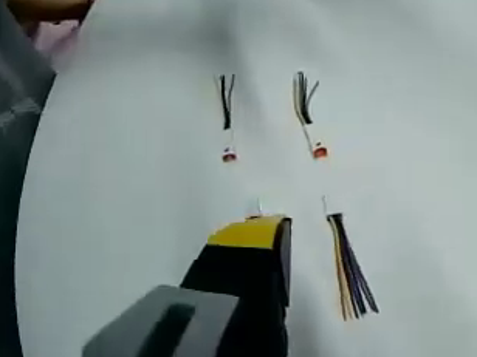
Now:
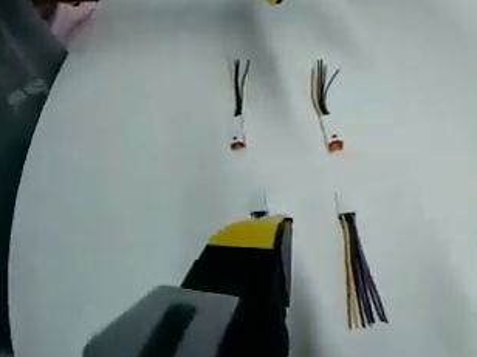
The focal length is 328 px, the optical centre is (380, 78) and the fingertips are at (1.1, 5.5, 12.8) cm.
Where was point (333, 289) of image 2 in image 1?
[327, 286]
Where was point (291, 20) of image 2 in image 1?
[269, 32]
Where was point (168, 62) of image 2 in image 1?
[153, 78]
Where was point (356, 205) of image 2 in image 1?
[342, 207]
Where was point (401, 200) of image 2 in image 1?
[385, 201]
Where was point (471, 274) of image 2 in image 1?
[467, 273]
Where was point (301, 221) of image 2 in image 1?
[293, 225]
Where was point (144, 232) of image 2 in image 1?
[142, 243]
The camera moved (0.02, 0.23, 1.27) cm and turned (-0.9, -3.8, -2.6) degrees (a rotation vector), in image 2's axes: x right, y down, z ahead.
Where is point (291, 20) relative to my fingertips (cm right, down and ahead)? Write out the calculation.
In image 1: (269, 32)
Lens distortion: small
With the camera's turn undone = (269, 32) rotated by (0.9, 3.8, 2.6) degrees = (295, 23)
Disparity in x = 295 - 291 = 4 px, too small to triangulate
Depth ≈ 33.9 cm
Right of the camera ≈ -9.5 cm
Down from the camera ≈ -6.2 cm
Offset = (right, down, depth) - fingertips = (-9.5, -6.2, 33.9) - (1.1, 5.5, 12.8) = (-10.6, -11.7, 21.1) cm
If I closed now, would that point be between the fingertips? no
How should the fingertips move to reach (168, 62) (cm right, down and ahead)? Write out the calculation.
In image 1: (153, 78)
Lens distortion: too large to triangulate
Depth ≈ 26.1 cm
Right of the camera ≈ -19.9 cm
Down from the camera ≈ -1.5 cm
Offset = (right, down, depth) - fingertips = (-19.9, -1.5, 26.1) - (1.1, 5.5, 12.8) = (-21.0, -7.0, 13.3) cm
If I closed now, would that point be between the fingertips? no
